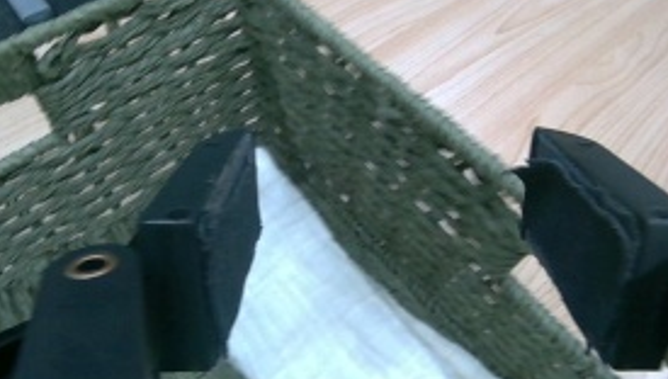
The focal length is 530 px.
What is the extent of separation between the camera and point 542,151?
0.325ft

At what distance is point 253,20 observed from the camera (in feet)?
0.691

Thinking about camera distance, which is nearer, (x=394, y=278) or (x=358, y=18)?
(x=394, y=278)

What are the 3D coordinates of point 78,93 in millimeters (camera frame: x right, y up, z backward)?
(-92, 35, -194)

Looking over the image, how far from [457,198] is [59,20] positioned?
14.0 cm

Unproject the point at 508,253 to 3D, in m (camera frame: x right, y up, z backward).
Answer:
(0.054, -0.020, -0.162)

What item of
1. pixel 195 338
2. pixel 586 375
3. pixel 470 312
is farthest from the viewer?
pixel 470 312

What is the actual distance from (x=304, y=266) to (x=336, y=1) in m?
0.197

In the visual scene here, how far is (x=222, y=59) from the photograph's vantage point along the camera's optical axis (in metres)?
0.228

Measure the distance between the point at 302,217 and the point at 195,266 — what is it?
18.7 centimetres

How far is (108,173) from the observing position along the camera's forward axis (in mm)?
233

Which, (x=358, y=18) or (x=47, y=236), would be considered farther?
(x=358, y=18)

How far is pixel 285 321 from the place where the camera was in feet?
0.775

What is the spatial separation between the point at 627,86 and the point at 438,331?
21.2 centimetres

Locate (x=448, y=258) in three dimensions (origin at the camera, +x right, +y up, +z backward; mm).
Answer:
(43, -26, -198)

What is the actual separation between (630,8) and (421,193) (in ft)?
0.945

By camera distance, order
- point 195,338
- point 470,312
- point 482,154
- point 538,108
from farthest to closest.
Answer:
1. point 538,108
2. point 470,312
3. point 482,154
4. point 195,338

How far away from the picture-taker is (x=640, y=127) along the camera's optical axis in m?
0.309

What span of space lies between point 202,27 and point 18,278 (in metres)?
0.140

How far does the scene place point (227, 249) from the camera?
0.085 meters

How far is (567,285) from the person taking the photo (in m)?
0.091

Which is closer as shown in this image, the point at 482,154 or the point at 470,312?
the point at 482,154

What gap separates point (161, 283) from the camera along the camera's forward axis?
0.255 ft
